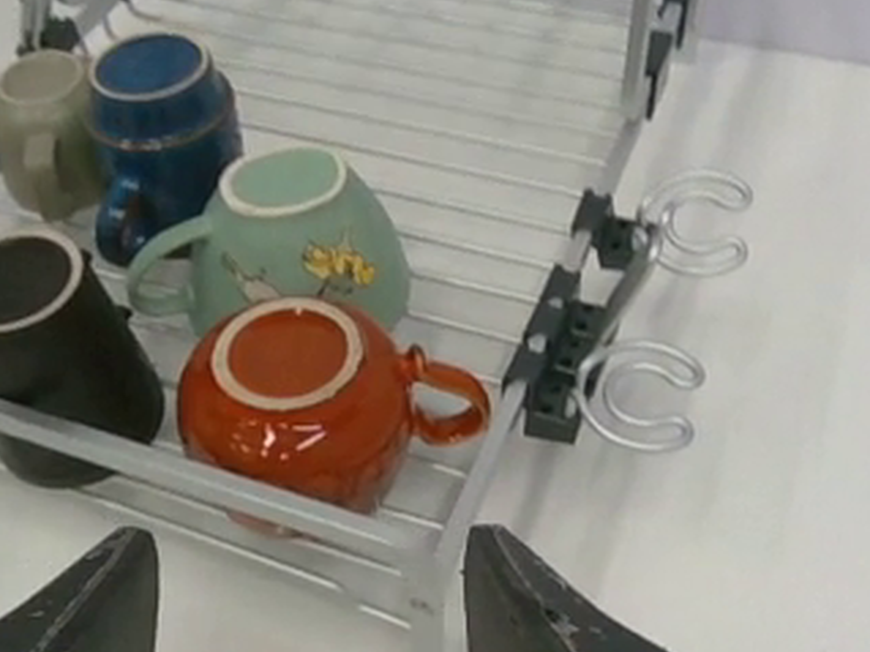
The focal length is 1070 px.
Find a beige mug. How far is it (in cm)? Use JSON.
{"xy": [36, 107], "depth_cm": 47.0}
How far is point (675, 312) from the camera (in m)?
0.494
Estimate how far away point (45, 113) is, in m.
0.469
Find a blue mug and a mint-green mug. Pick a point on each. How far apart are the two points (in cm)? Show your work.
Blue mug: pixel (162, 118), depth ≈ 42.4 cm
Mint-green mug: pixel (295, 227), depth ≈ 40.0 cm
Difference across the image ≈ 7.2 cm
Depth difference = 42.4 − 40.0 = 2.4 cm
Distance = √(difference across the image² + depth difference²) = √(7.2² + 2.4²) = 7.6 cm
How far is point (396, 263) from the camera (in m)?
0.435
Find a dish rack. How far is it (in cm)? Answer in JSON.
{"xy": [489, 99], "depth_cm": 60.2}
